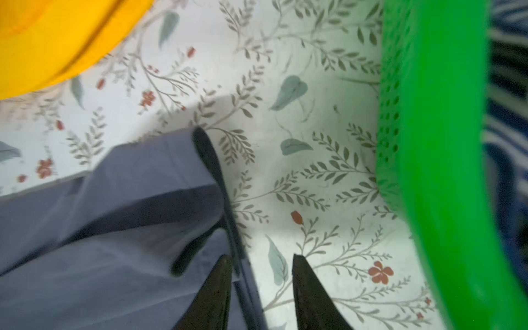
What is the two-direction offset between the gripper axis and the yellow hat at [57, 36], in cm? left: 17.0cm, then up: 10.7cm
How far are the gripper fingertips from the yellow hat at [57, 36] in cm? roughly 23.2cm
